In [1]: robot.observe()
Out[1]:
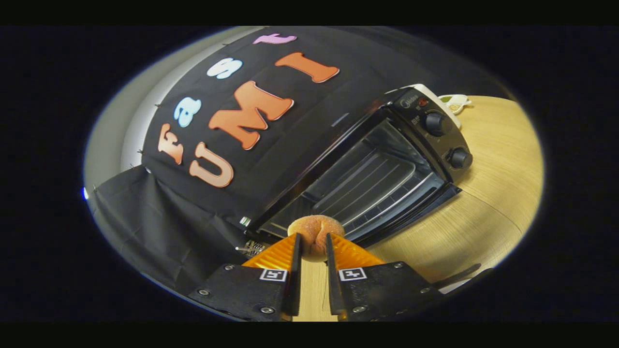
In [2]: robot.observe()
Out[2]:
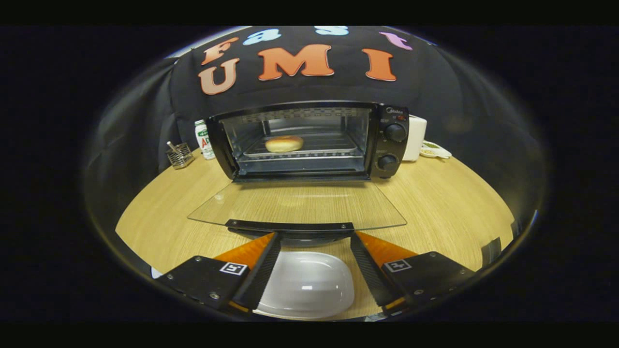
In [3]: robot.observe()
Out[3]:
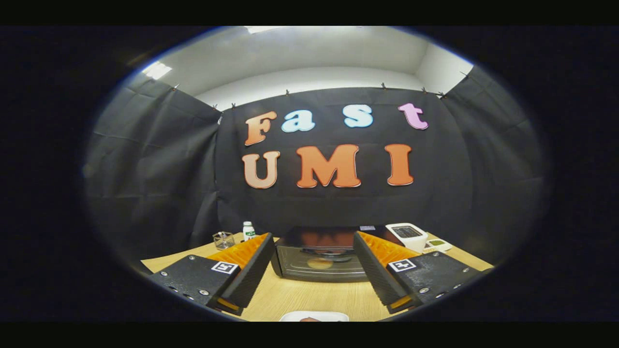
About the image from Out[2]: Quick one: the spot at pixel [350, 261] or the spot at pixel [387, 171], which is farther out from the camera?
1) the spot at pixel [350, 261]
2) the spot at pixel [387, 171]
2) the spot at pixel [387, 171]
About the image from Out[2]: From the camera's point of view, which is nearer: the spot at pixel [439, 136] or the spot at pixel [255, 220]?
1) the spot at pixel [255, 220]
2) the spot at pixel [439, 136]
1) the spot at pixel [255, 220]
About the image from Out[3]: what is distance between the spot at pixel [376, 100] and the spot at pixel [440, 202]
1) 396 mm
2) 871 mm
2) 871 mm
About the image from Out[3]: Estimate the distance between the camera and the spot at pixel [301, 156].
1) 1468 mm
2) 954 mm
2) 954 mm
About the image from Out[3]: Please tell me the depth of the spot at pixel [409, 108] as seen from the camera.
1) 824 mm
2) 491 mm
1) 824 mm
